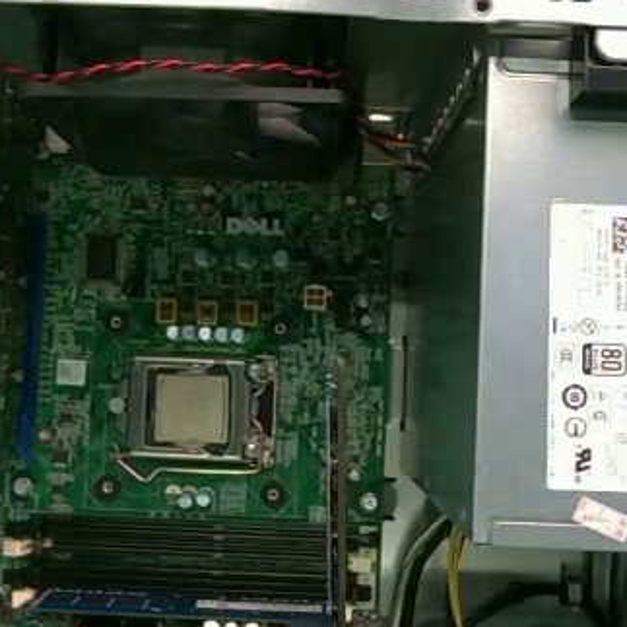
(1) With x set to the CPU socket's center column, would img[:, :x] contain the blue strip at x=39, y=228's center?
Solution: yes
(2) Reading the objects left to right like words in a sentence, does the blue strip come before or after the CPU socket?
Solution: before
